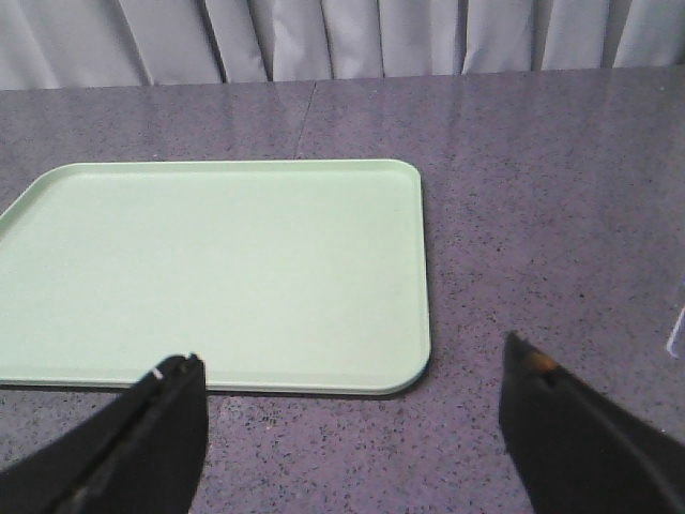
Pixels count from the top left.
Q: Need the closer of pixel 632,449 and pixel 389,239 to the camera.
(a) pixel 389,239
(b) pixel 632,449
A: (b)
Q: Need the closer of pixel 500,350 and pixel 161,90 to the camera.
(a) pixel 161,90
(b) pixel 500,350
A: (b)
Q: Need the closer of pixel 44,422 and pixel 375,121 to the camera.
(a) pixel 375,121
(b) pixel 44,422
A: (b)
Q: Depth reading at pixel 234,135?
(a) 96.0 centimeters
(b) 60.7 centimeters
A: (b)
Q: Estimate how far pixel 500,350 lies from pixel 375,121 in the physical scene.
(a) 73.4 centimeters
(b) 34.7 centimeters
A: (b)
